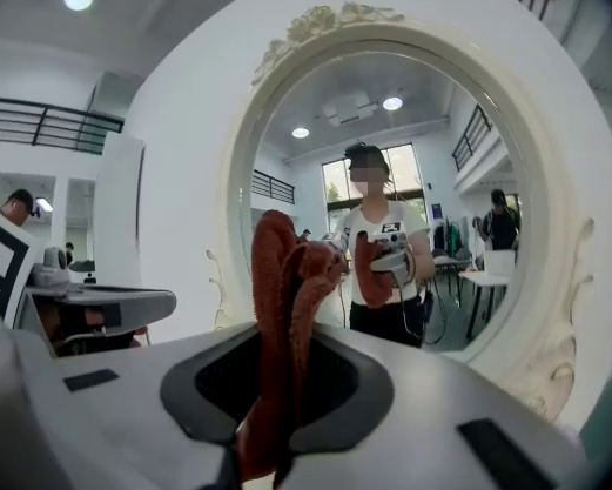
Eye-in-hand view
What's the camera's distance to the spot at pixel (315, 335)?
approx. 3.4 inches
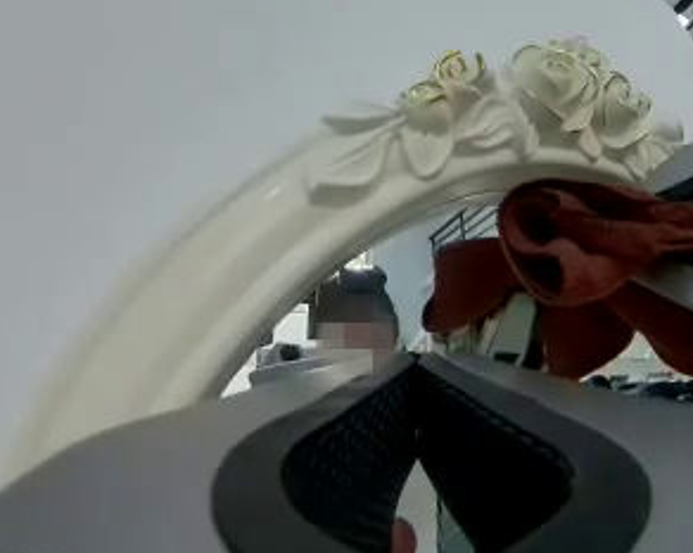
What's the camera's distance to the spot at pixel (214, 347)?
approx. 4.7 inches
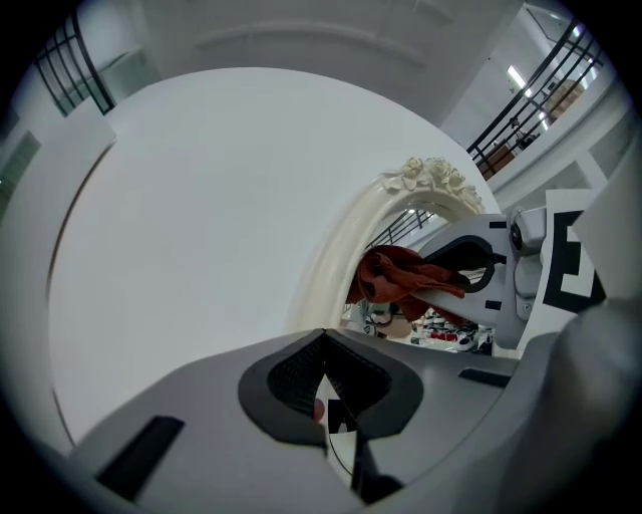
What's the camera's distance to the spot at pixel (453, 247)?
approx. 4.7 inches
